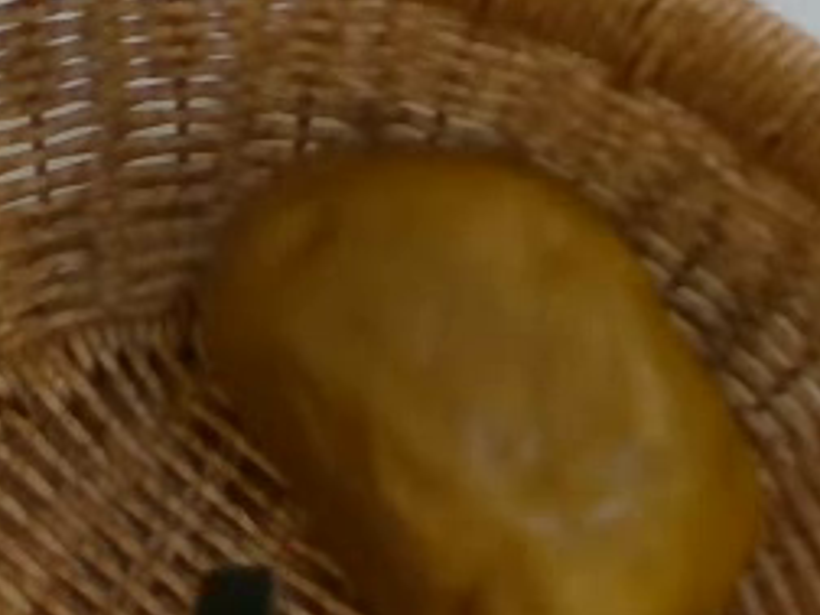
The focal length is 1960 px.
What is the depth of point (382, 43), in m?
0.309
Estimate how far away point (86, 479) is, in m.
0.317
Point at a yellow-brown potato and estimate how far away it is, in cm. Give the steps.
Location: (486, 418)
Edge pixels: (319, 534), (656, 289)
Apparent span = sqrt((656 - 319)**2 + (534 - 289)**2) = 417 px
Real span ~ 6.2 cm
Distance = focal length * real span / apparent span = 1960 * 6.2 / 417 = 29.1 cm
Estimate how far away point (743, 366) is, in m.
0.313
